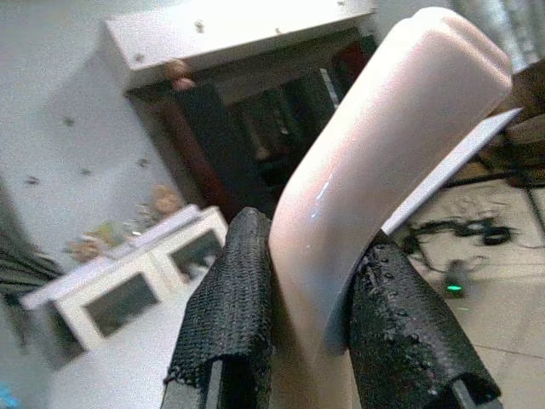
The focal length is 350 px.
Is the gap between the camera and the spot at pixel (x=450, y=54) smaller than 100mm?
yes
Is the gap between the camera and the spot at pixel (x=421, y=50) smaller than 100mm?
yes
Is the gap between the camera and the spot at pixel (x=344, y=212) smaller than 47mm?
no
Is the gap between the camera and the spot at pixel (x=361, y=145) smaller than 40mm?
no
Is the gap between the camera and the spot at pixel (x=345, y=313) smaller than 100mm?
yes
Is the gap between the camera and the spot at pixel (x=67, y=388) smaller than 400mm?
no
